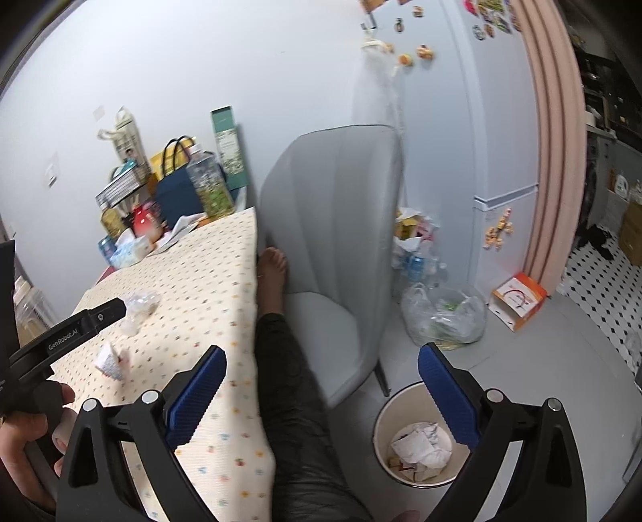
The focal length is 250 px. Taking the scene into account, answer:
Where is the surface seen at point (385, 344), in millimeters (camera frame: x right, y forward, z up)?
(288, 1041, -308)

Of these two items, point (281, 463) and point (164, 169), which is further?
point (164, 169)

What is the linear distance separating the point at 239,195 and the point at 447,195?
2.662 feet

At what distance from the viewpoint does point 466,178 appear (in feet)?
2.362

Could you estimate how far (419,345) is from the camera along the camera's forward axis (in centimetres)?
97.5

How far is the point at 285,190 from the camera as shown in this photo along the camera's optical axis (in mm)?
653

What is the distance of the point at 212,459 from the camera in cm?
15.6

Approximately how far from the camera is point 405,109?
32.57 inches

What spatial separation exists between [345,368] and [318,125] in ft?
3.151

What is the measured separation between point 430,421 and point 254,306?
587 mm

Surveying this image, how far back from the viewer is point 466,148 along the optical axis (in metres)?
0.647

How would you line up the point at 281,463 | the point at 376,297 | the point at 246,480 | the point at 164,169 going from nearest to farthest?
the point at 246,480
the point at 281,463
the point at 376,297
the point at 164,169

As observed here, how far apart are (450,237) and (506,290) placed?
0.400m

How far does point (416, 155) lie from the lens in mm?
936

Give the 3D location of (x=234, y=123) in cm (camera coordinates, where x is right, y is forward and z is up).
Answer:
(-34.1, 79.6, 60.0)

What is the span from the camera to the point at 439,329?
882 millimetres

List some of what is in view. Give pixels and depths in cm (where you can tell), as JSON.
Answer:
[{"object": "grey chair", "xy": [333, 241], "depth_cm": 61.8}, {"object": "white-orange box", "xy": [518, 301], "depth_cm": 85.6}, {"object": "cream trash bin", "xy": [421, 438], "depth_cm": 53.4}, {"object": "wrapper", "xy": [139, 305], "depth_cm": 33.2}, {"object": "paper scrap", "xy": [110, 361]}, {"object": "fridge", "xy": [482, 121], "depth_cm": 52.0}]

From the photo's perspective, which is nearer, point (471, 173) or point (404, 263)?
point (471, 173)
